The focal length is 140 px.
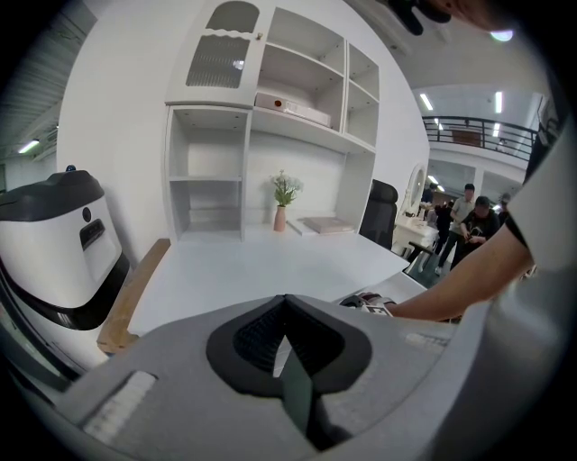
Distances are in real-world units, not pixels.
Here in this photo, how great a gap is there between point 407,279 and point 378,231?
0.680 meters

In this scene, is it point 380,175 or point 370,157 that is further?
point 380,175

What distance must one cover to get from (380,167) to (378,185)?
236mm

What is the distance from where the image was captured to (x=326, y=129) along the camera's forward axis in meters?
0.501

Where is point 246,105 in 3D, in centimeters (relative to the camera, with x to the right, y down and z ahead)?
(-13.8, -41.4, 35.3)

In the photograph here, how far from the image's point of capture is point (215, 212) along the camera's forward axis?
688 millimetres

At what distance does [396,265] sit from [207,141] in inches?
42.09

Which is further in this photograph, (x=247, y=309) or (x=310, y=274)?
(x=310, y=274)

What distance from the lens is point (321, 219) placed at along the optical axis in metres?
0.883

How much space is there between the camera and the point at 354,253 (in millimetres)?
579

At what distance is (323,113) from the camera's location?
46.5cm

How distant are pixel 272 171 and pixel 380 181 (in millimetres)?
1085

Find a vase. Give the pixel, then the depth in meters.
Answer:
(280, 219), 0.696 meters

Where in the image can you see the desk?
[252,265]

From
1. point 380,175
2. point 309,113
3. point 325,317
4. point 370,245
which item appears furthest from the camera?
point 380,175

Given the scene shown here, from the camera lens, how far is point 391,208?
3.732 feet

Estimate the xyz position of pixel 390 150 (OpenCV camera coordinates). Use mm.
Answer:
(1033, -782, 1058)

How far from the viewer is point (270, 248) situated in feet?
1.754

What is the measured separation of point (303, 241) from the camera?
24.67 inches
